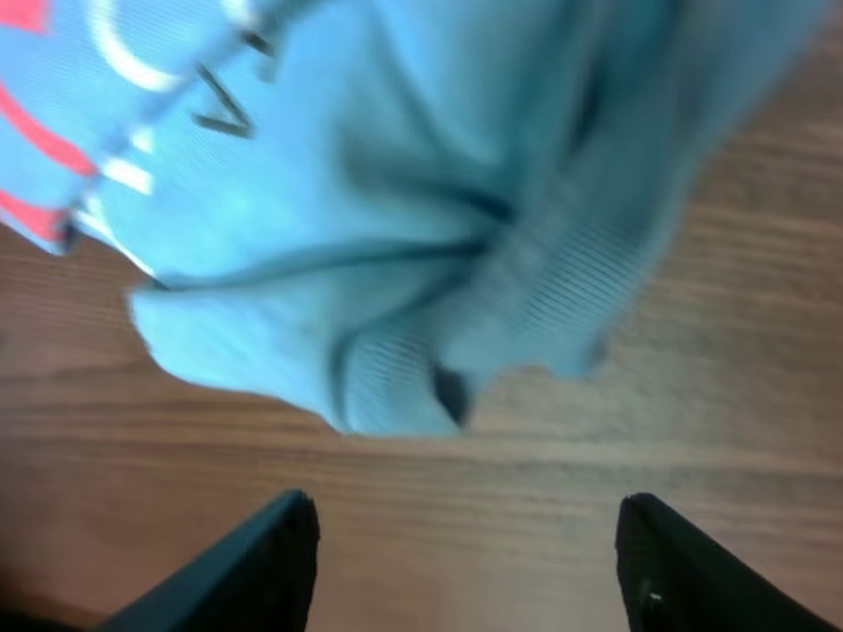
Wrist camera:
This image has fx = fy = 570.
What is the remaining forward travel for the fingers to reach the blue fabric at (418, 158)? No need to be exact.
The blue fabric at (418, 158): 4 cm.

